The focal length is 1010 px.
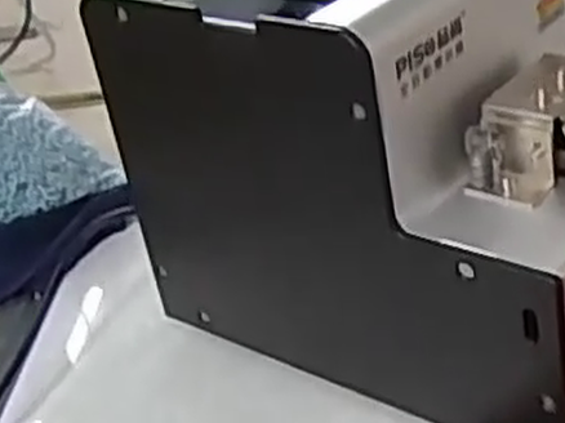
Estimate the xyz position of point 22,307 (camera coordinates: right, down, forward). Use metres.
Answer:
(-0.112, 0.041, 0.456)

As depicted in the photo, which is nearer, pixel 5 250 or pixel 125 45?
pixel 125 45

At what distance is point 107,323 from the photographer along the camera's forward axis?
1.438 feet

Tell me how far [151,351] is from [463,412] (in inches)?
5.48

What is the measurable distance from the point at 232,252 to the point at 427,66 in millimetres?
120

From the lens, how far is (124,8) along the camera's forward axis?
0.338m

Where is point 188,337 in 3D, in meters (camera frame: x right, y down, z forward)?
(-0.037, 0.049, 0.412)

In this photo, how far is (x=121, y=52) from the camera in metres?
0.354

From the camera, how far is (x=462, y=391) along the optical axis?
332 millimetres

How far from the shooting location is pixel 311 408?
366 millimetres

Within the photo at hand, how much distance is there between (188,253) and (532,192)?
14.4 cm

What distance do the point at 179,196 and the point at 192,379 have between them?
7.0cm

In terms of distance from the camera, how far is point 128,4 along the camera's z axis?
33.6cm

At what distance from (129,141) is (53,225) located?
11.3 cm

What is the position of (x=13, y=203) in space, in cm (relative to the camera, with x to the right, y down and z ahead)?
(-12.2, -0.4, 47.9)

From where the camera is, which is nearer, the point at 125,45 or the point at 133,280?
the point at 125,45

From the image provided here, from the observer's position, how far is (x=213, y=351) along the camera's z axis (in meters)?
0.402

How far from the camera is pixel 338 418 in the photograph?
35.9 centimetres

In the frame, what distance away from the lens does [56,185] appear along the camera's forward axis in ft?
1.604

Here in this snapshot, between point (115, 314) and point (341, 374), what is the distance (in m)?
0.122
